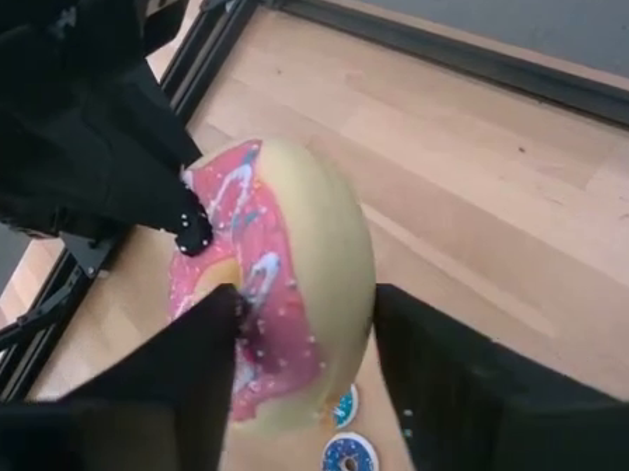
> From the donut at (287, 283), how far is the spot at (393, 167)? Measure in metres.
approximately 0.362 m
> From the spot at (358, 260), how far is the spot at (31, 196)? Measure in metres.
approximately 0.110 m
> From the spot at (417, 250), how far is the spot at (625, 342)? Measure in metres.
approximately 0.158 m
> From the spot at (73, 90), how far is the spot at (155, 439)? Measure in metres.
approximately 0.116 m
